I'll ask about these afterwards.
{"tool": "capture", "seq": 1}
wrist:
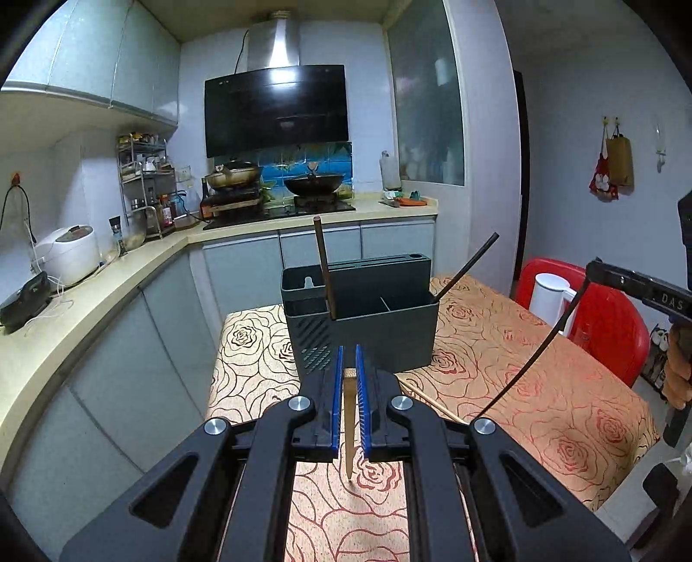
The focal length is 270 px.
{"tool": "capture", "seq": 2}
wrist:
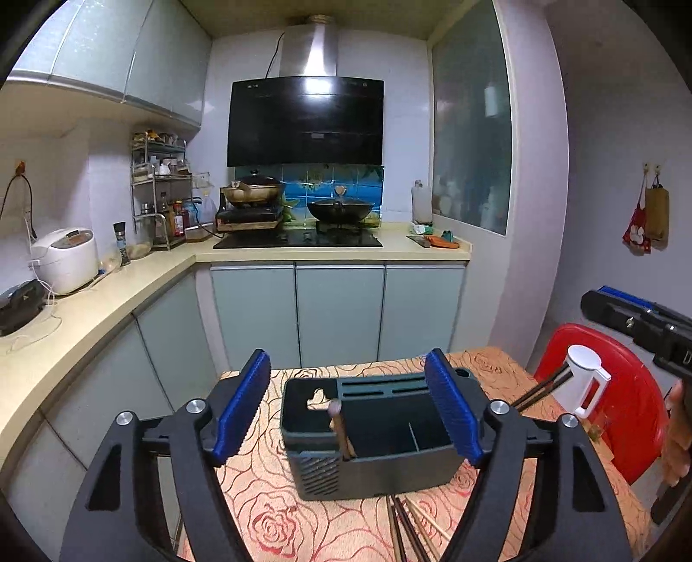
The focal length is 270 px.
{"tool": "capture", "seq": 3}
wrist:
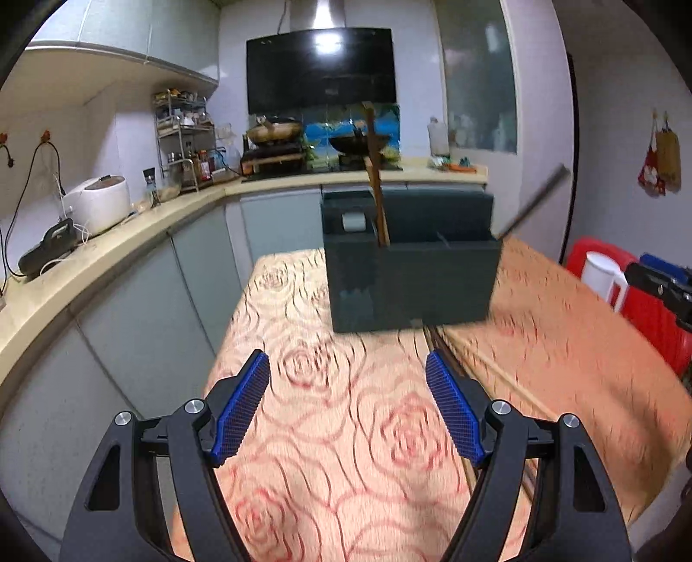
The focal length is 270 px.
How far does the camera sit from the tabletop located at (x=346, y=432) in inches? 8.3 inches
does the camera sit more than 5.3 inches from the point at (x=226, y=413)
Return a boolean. False
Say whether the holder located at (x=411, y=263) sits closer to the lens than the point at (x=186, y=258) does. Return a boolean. True
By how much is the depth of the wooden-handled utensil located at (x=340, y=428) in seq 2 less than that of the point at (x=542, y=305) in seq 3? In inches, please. 7.4 inches
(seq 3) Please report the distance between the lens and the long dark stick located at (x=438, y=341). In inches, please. 11.8 inches
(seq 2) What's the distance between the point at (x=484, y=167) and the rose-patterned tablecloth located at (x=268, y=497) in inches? 48.1 inches
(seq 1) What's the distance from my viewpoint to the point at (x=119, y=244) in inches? 33.3 inches
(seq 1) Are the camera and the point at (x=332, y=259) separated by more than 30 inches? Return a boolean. True
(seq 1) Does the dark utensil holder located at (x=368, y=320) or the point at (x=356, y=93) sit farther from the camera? The point at (x=356, y=93)
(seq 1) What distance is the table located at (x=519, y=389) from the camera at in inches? 12.5 inches
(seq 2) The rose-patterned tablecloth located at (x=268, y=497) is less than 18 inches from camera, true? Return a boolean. True
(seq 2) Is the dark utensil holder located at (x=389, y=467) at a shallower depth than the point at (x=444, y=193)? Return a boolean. True
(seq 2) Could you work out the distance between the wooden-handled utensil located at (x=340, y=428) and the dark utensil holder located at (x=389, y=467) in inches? 5.3 inches
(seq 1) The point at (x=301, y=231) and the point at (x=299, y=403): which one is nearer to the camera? The point at (x=299, y=403)
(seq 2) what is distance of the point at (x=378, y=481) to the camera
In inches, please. 9.6 inches
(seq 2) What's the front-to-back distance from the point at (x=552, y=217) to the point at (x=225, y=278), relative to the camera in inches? 10.1 inches
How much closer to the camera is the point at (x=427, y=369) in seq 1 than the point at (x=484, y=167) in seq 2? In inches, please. 20.8 inches
